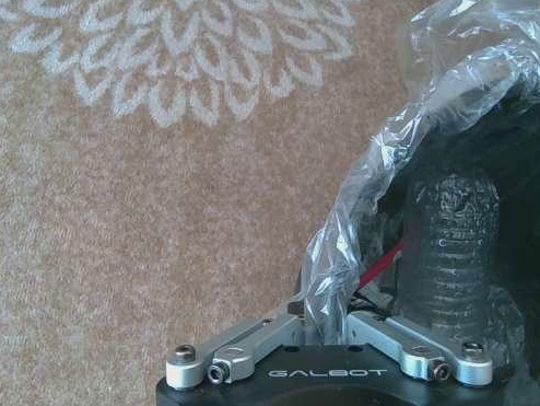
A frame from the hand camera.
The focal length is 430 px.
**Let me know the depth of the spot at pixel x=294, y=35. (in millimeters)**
521 mm.

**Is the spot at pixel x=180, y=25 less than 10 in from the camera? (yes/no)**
No.

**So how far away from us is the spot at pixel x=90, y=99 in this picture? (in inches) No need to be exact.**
19 in.

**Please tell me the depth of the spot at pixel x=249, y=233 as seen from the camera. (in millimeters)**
450 mm.

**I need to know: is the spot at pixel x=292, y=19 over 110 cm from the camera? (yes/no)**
No.

